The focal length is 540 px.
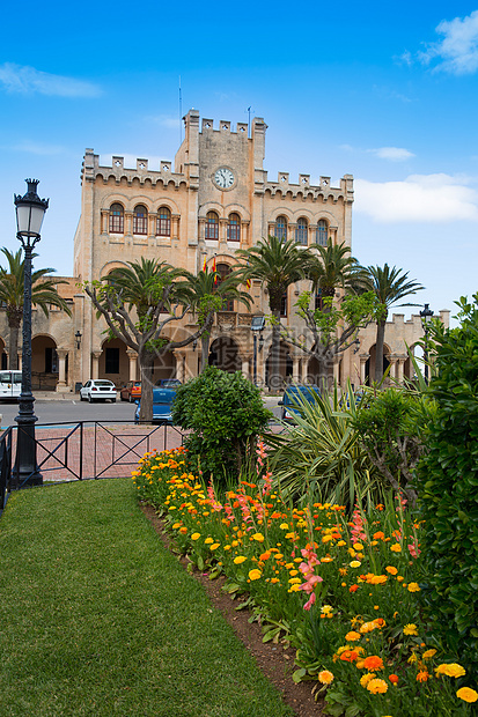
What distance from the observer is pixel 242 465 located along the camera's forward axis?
6680 millimetres

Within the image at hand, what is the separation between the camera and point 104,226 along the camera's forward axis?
37906 millimetres

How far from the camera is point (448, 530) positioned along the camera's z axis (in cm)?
242

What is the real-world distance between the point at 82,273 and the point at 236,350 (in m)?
12.6

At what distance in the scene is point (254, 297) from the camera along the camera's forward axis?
4109cm

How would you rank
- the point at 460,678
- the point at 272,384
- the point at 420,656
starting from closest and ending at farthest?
1. the point at 460,678
2. the point at 420,656
3. the point at 272,384

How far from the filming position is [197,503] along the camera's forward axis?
571cm

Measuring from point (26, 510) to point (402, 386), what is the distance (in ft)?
16.2

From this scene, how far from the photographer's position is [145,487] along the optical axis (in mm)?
7156

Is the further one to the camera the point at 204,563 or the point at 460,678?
the point at 204,563

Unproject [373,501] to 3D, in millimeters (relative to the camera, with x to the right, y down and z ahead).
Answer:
(1320, 1405, 5309)

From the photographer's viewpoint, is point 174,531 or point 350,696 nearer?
point 350,696

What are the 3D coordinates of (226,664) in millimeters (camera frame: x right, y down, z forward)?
(-77, 1843, 3252)

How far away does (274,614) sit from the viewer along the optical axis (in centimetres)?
357

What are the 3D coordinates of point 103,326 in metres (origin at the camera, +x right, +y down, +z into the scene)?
(-9.39, -2.21, 37.47)

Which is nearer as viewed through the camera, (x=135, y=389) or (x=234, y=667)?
(x=234, y=667)

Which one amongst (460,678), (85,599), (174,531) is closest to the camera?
(460,678)

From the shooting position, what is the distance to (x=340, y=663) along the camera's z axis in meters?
2.80

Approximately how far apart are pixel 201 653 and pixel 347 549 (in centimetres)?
129

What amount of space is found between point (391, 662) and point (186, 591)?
73.3 inches

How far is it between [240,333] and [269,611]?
3625cm

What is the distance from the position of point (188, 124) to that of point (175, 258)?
388 inches

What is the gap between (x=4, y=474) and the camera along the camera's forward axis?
24.3 feet
